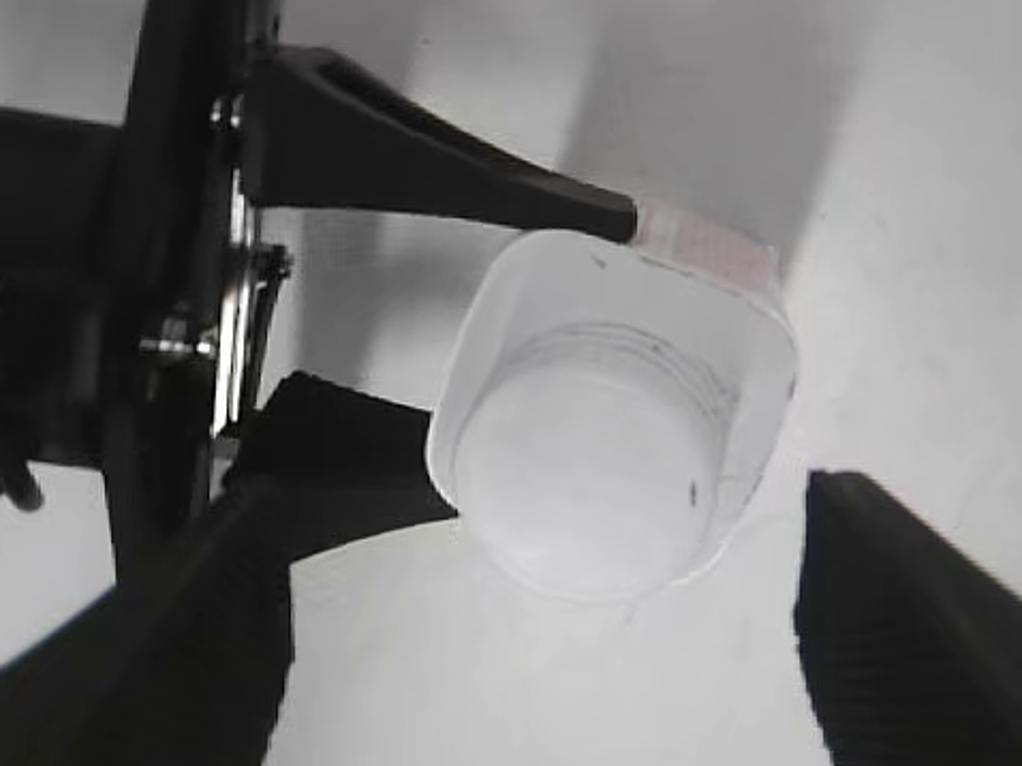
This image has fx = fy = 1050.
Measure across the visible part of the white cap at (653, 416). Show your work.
Real size ≈ 5.6 cm
Opposite edges: (455, 350), (767, 454)
Size in the image = sqrt((767 - 455)^2 + (454 - 350)^2) = 329 px
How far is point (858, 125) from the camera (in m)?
0.251
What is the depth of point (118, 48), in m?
0.282
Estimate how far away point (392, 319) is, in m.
0.288
